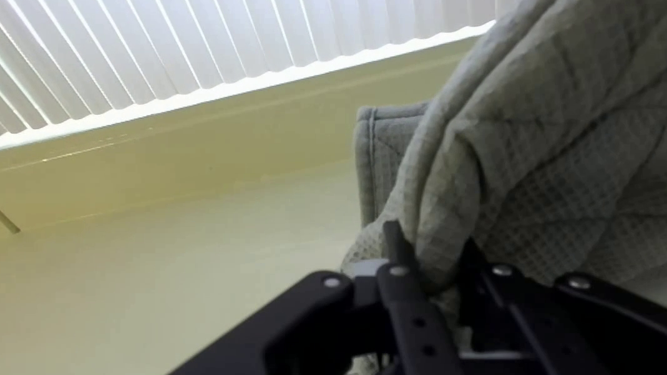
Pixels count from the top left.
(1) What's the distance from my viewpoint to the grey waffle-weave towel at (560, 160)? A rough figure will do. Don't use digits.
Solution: one hundred forty-five millimetres
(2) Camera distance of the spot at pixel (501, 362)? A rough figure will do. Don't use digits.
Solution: ninety-three millimetres
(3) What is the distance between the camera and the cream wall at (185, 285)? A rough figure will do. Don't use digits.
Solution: three hundred seventy-one millimetres
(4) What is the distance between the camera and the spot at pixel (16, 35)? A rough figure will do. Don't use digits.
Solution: three hundred sixty-eight millimetres
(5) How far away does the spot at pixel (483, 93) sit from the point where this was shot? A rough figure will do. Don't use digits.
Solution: one hundred twenty-nine millimetres
